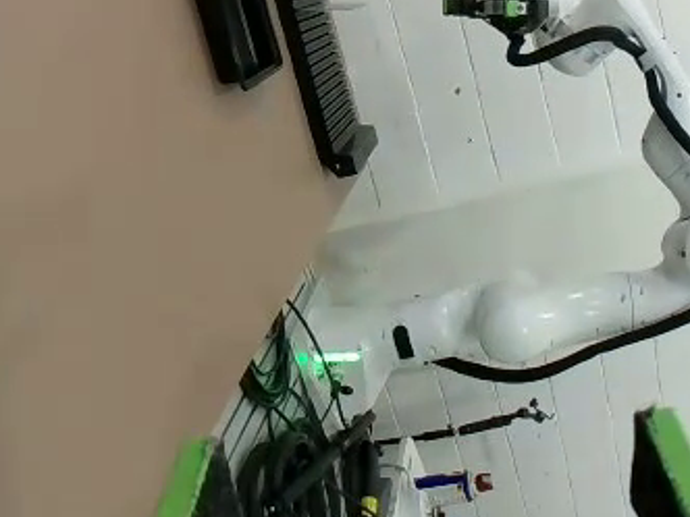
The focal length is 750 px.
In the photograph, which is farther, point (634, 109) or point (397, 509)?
point (634, 109)

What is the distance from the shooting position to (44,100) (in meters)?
0.47

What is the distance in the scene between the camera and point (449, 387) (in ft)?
8.07

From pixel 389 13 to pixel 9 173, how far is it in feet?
6.18

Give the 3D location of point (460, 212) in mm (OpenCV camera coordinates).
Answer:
(346, -137, 2241)

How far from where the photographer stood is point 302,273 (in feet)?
2.91

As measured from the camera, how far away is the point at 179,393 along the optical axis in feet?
1.89

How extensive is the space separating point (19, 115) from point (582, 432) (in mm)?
2471

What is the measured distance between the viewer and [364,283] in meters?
2.36

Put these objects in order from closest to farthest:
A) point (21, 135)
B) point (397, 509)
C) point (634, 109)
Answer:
point (21, 135)
point (397, 509)
point (634, 109)

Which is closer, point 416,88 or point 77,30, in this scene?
point 77,30

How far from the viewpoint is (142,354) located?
53.7 centimetres

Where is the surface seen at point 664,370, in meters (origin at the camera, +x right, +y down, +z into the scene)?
(1.090, 0.403, 2.416)

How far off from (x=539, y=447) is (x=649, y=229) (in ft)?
3.10

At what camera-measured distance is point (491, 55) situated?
6.992 feet

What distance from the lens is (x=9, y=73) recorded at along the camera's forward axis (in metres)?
0.44

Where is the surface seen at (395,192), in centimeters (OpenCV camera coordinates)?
(15.6, -20.5, 231.5)

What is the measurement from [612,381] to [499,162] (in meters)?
0.88

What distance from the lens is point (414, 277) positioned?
7.613 feet

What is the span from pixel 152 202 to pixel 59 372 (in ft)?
0.62

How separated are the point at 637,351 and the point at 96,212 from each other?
7.377 feet

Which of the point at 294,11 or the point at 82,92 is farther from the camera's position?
the point at 294,11

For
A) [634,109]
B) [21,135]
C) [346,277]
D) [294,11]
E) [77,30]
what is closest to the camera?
[21,135]
